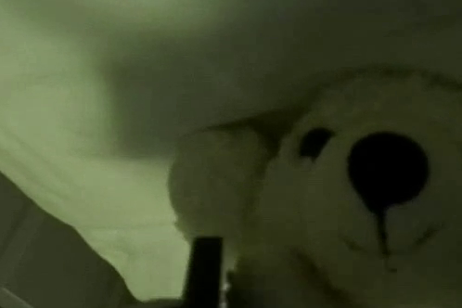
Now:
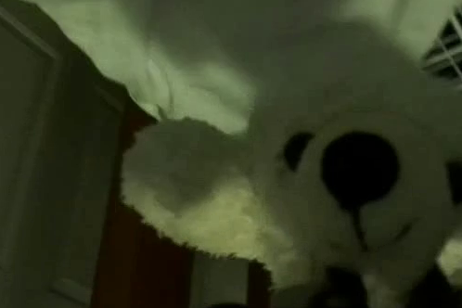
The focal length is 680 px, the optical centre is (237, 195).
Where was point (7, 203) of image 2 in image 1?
[102, 301]
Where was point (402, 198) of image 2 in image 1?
moved
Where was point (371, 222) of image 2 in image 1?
moved
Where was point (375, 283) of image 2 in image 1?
on the gripper
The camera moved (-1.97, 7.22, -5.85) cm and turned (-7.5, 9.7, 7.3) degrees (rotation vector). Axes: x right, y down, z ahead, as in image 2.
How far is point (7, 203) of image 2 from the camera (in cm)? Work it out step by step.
In image 1: (102, 301)
Lens distortion: small
With the camera's turn undone = (102, 301) rotated by (7.5, -9.7, -7.3) degrees = (-10, 238)
Shift in y = 238 - 203 = 35 px
Pixels from centre = 238 - 195 = 43 px
Depth = (focal length * move down - pixels from centre * move ahead) / shift = (680 * 7.22 - 43 * (-5.85)) / 35 = (4909.6 - (-251.55)) / 35 = 5161.15 / 35 = 147.5 cm
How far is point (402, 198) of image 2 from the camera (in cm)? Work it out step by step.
In image 1: it moved, so can't triangulate
Estimated depth ~ 14.7 cm
